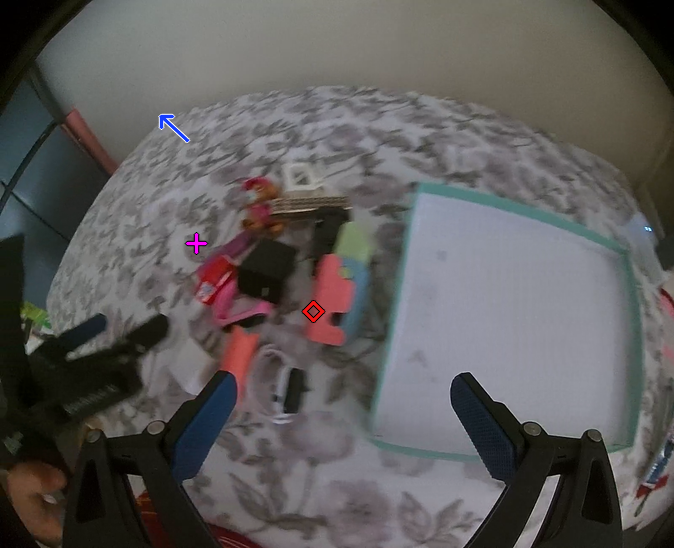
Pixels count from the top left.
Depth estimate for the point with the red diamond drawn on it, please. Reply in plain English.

Its depth is about 203 millimeters.

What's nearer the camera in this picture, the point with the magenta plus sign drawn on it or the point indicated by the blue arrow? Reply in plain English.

I'd say the point with the magenta plus sign drawn on it.

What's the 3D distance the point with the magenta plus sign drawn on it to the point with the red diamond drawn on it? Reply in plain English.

Somewhere around 198 millimeters.

